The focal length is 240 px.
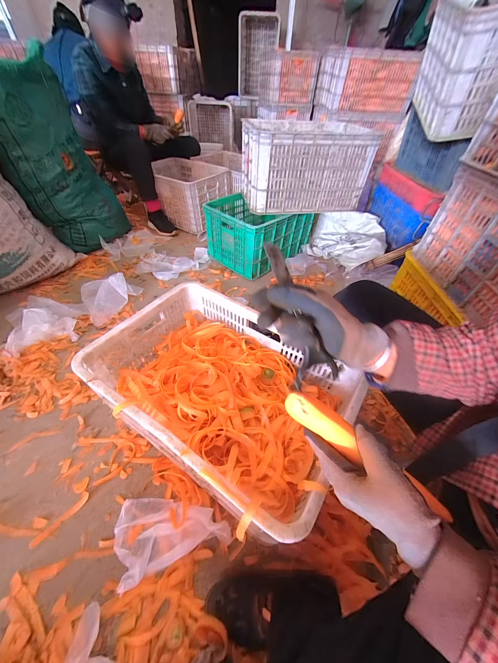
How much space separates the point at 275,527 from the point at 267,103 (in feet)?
8.31

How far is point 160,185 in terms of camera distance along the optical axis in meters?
1.34

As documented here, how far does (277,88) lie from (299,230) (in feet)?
4.63

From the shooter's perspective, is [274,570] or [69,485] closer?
[274,570]

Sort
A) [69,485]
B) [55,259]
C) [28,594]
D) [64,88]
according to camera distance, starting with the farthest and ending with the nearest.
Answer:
[64,88], [55,259], [69,485], [28,594]

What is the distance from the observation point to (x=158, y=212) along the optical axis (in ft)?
4.71

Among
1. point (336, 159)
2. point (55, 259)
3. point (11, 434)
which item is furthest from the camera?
point (55, 259)

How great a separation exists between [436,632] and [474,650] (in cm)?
2.1

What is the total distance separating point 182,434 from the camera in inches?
18.49

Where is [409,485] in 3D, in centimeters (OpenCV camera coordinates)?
(15.6, 14.9, 23.2)

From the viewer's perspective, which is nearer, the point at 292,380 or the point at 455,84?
the point at 292,380

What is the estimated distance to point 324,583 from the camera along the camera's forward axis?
45.1cm

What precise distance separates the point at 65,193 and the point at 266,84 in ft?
5.62

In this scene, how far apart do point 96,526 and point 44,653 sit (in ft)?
0.55

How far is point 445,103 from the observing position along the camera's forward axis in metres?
0.77

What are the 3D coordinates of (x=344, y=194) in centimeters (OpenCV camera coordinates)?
(41.5, -59.8, 104.3)

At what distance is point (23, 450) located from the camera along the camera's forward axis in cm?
61.1

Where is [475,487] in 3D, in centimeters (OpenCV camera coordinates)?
(25.0, 17.3, 26.5)

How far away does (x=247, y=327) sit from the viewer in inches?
25.18

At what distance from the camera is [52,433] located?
2.106ft

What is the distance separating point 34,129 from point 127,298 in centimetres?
70.0

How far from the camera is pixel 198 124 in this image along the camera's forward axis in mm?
2136

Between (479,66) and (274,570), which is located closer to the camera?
(274,570)
